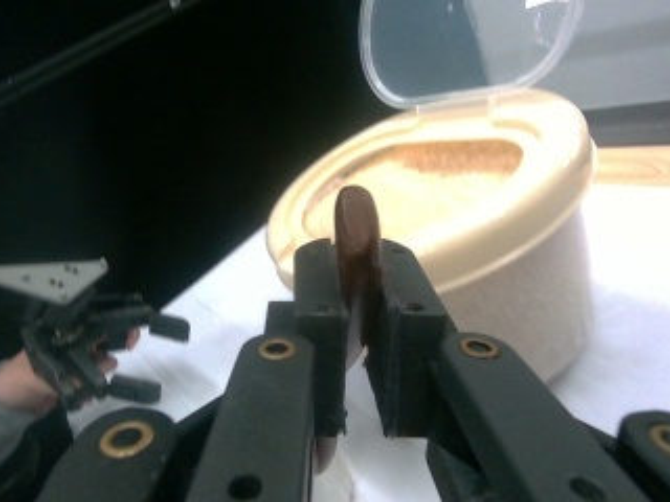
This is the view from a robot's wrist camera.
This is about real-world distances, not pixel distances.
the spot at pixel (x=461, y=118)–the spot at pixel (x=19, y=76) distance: 42 in.
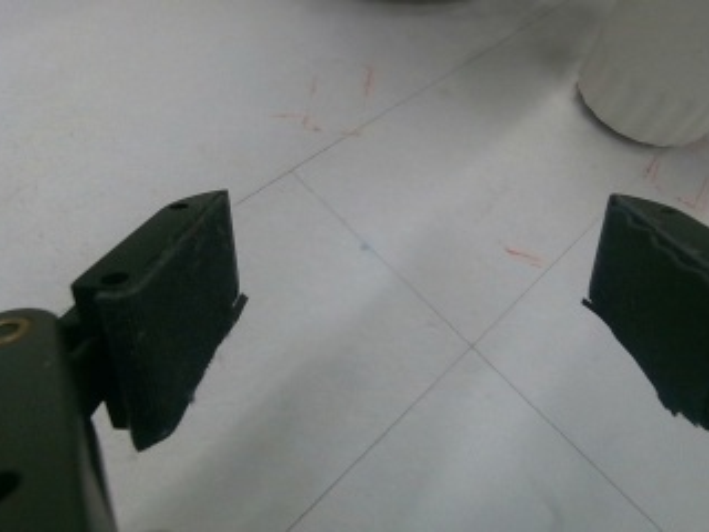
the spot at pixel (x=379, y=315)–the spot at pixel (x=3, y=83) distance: 7 in.
